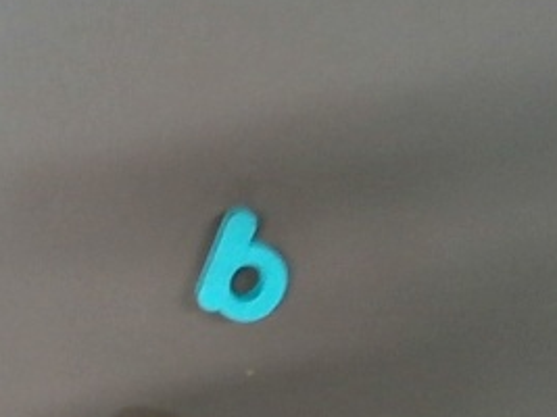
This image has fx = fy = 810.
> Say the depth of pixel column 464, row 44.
about 0.254 metres
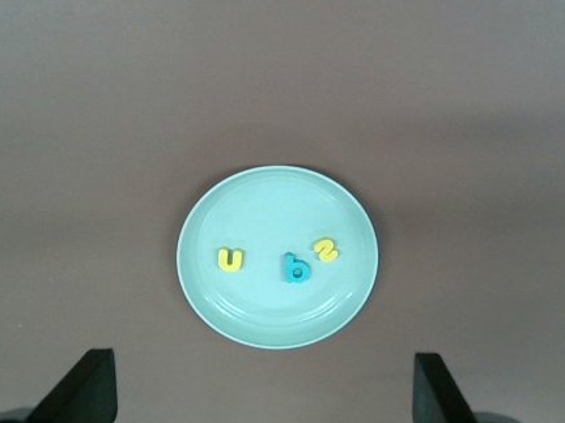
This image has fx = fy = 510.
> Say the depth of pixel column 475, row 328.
about 0.557 metres
